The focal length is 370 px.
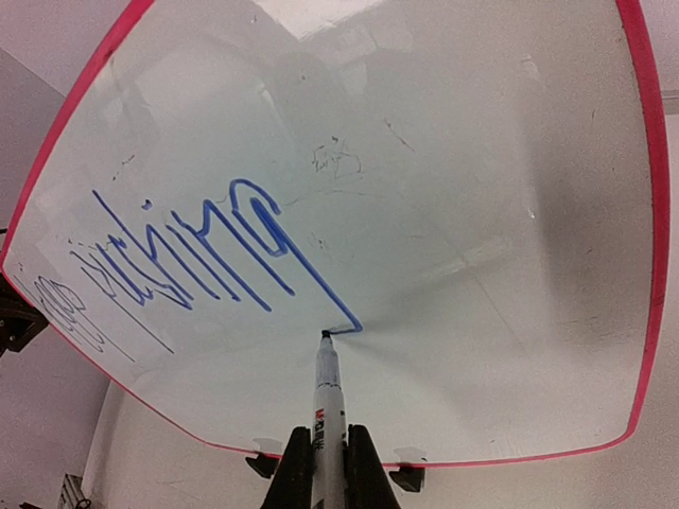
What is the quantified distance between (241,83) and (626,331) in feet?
0.53

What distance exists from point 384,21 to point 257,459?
0.37m

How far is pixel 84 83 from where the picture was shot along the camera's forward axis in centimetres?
10.3

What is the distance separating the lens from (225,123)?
0.10m

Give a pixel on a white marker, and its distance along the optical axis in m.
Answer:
[329,413], 0.103 m

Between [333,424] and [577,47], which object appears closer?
[577,47]

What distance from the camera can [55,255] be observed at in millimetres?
180

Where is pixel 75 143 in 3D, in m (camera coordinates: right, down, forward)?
(-0.108, -0.048, 0.123)

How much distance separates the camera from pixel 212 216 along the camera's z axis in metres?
0.13

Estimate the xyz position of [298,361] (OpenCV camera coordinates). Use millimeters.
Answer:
(-17, 54, 183)

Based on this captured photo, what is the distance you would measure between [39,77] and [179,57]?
822 millimetres

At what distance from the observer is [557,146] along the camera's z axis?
79mm

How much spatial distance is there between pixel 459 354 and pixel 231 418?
216mm

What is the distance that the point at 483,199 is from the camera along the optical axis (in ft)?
0.32

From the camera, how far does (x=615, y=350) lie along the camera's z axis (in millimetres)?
116

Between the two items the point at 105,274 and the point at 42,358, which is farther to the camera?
the point at 42,358

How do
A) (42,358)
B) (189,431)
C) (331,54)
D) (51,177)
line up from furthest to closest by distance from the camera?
1. (42,358)
2. (189,431)
3. (51,177)
4. (331,54)

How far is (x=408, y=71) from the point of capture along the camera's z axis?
0.08 metres
